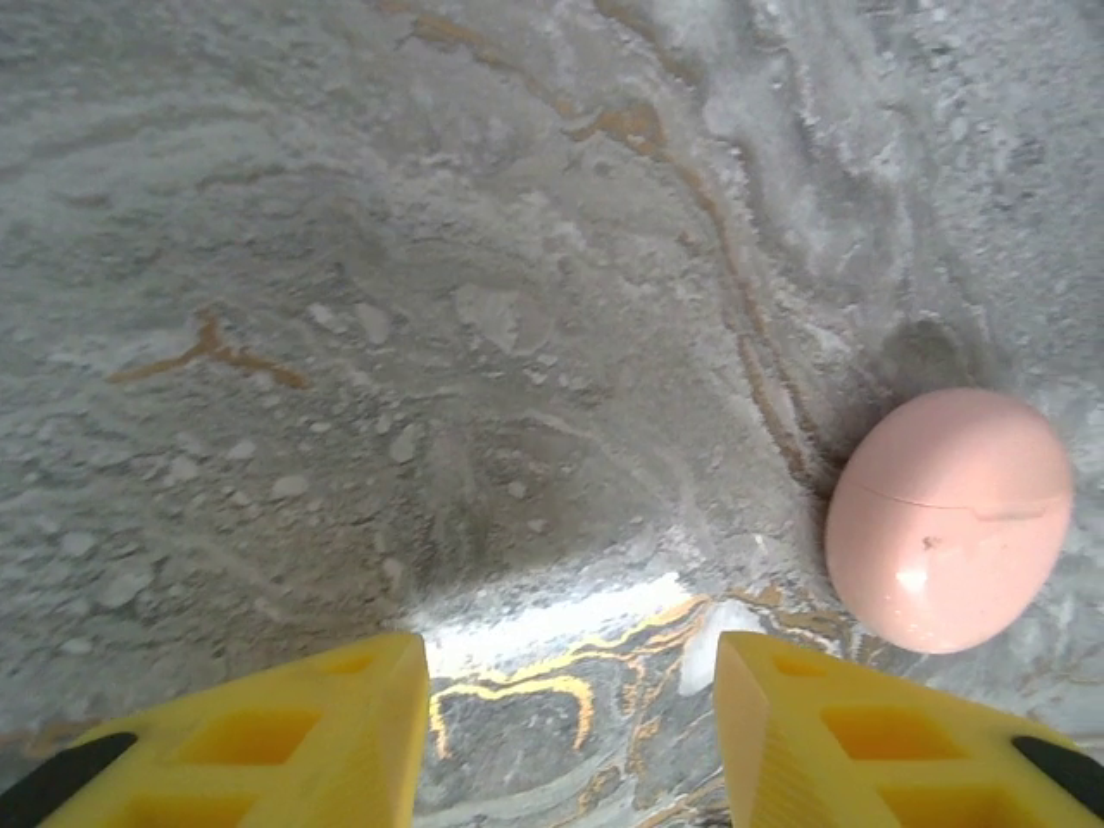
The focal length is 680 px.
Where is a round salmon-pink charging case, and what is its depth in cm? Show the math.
Position in the image: (953, 501)
Edge pixels: (888, 638), (1009, 398)
Span in the image = √((1009 − 888)² + (638 − 398)²) = 269 px
True span ≈ 4.8 cm
Distance from the camera = focal length × true span ÷ span in the image = 680 × 4.8 ÷ 269 = 12.1 cm
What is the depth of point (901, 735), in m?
0.067
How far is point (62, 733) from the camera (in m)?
0.086
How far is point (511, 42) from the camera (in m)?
0.089
